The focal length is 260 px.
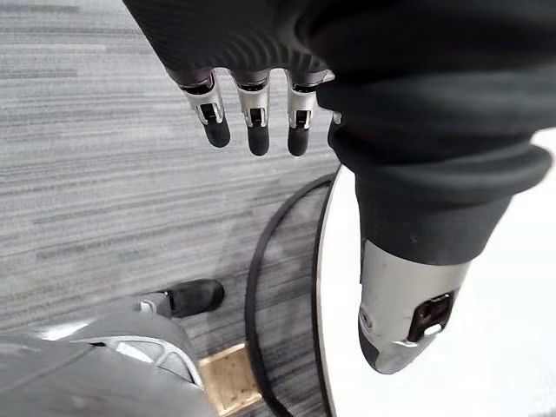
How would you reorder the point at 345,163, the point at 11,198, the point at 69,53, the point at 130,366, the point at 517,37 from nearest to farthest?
1. the point at 517,37
2. the point at 345,163
3. the point at 130,366
4. the point at 11,198
5. the point at 69,53

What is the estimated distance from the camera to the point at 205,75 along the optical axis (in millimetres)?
110

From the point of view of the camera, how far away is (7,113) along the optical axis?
21.20 inches

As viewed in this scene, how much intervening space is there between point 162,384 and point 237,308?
0.394 metres

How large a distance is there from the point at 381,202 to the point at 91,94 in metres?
0.760

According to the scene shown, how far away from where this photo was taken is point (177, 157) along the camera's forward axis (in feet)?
2.035

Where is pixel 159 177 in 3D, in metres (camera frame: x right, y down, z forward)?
(-0.284, -0.088, 0.595)

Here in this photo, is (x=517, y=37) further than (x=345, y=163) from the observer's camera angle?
No

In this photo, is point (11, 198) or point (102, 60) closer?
point (11, 198)

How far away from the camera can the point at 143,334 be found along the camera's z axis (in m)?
0.219

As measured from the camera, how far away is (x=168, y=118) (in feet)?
2.097

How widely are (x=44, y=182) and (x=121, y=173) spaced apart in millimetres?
137

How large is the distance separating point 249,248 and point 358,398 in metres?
0.412

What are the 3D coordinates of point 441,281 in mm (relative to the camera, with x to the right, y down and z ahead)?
(44, 18, 73)

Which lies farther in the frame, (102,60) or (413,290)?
(102,60)

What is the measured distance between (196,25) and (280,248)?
1.883ft

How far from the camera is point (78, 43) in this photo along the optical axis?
2.040 ft

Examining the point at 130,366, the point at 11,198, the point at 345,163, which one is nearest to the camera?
the point at 345,163

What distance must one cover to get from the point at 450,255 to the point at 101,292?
61.0 centimetres

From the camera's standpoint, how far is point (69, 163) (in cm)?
55.0

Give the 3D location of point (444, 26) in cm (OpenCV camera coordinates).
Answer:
(2.5, -3.0, 4.1)

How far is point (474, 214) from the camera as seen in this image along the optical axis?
0.061 meters

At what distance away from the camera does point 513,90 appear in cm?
4.4
